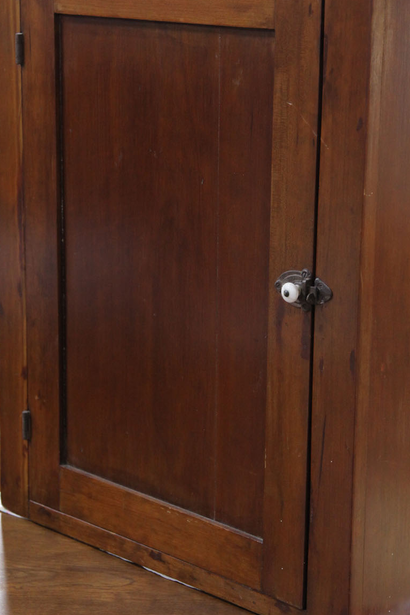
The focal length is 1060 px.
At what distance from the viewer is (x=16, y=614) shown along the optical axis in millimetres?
1294

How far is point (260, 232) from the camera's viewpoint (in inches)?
47.5

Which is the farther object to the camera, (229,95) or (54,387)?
(54,387)

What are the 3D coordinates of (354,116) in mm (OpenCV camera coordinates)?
(153, -195, 1079)

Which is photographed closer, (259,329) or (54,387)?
(259,329)

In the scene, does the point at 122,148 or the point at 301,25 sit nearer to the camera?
the point at 301,25

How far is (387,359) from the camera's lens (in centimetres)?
117

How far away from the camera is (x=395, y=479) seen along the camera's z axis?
1.23m

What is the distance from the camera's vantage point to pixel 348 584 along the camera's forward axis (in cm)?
119

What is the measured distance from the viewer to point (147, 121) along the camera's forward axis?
1285mm

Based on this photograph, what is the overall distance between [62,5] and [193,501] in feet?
2.09

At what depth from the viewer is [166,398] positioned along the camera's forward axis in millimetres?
1343

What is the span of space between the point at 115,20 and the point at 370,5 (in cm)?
37

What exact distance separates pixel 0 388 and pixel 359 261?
629mm

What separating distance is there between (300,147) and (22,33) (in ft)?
1.47

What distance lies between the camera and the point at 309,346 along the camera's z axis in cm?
117

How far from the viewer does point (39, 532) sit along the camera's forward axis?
148cm

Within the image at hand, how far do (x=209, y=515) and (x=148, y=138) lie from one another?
47 cm

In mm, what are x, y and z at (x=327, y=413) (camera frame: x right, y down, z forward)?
(135, 116, 1176)

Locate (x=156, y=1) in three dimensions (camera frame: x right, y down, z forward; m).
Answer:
(-0.06, -0.36, 1.23)

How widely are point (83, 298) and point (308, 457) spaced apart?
387 millimetres
